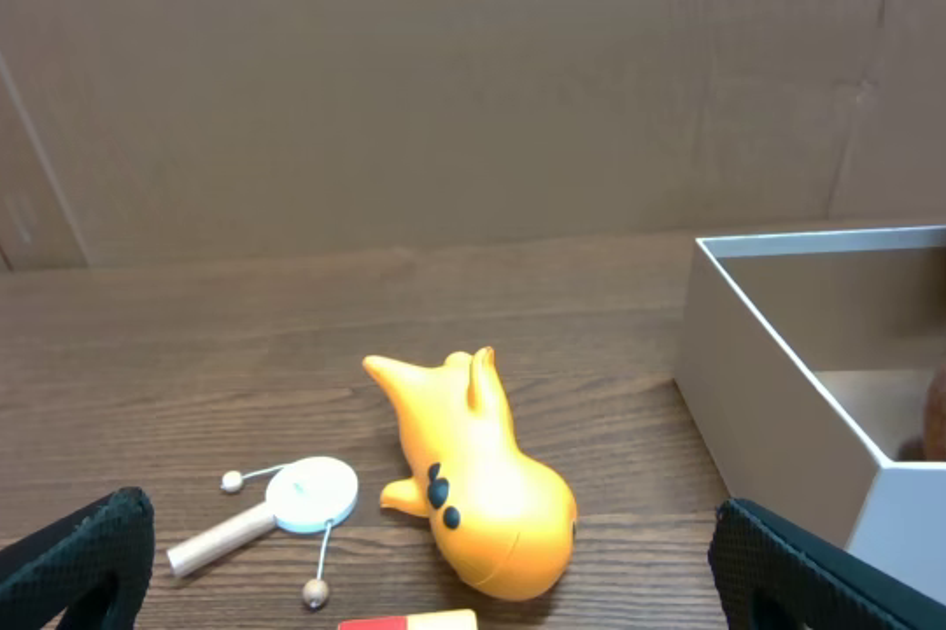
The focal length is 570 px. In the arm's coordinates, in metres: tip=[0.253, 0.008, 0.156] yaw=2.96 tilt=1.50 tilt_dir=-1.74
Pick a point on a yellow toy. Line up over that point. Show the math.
Yellow toy: at (493, 497)
Going straight down, the gripper lands: below the picture
Offset right in the picture ~ 0.015 m
Offset up in the picture ~ 0.101 m
Picture right, in the arm's axes = (cos(yaw), sin(yaw)) = (cos(2.96), sin(2.96)) = (-0.984, 0.181)
Picture up, in the arm's axes = (-sin(yaw), cos(yaw)) = (-0.181, -0.984)
Move = offset right * picture right + offset up * picture up = 0.015 * (-0.984, 0.181) + 0.101 * (-0.181, -0.984) = (-0.033, -0.097) m
Goal = tip + move = (0.253, 0.008) + (-0.033, -0.097) = (0.220, -0.089) m
Distance to move = sqrt((-0.033)**2 + (-0.097)**2) = 0.102 m
Lined up before the move (within 0.02 m)? 0.102 >= 0.02, so no
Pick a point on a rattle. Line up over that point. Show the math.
Rattle: at (314, 487)
Going straight down, the gripper lands: below the picture
Offset right in the picture ~ -0.080 m
Offset up in the picture ~ 0.157 m
Picture right, in the arm's axes = (cos(yaw), sin(yaw)) = (cos(2.96), sin(2.96)) = (-0.984, 0.181)
Picture up, in the arm's axes = (-sin(yaw), cos(yaw)) = (-0.181, -0.984)
Move = offset right * picture right + offset up * picture up = -0.080 * (-0.984, 0.181) + 0.157 * (-0.181, -0.984) = (0.050, -0.169) m
Goal = tip + move = (0.253, 0.008) + (0.050, -0.169) = (0.303, -0.161) m
Distance to move = sqrt(0.050**2 + (-0.169)**2) = 0.176 m
Lined up before the move (within 0.02 m)? 0.176 >= 0.02, so no
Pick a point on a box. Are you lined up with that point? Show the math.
Box: at (831, 314)
Going straight down, the gripper lands: below the picture
Offset right in the picture ~ 0.235 m
Offset up in the picture ~ 0.240 m
Picture right, in the arm's axes = (cos(yaw), sin(yaw)) = (cos(2.96), sin(2.96)) = (-0.984, 0.181)
Picture up, in the arm's axes = (-sin(yaw), cos(yaw)) = (-0.181, -0.984)
Move = offset right * picture right + offset up * picture up = 0.235 * (-0.984, 0.181) + 0.240 * (-0.181, -0.984) = (-0.275, -0.194) m
Goal = tip + move = (0.253, 0.008) + (-0.275, -0.194) = (-0.022, -0.186) m
Distance to move = sqrt((-0.275)**2 + (-0.194)**2) = 0.337 m
Lined up (within 0.02 m)? 0.337 >= 0.02, so no
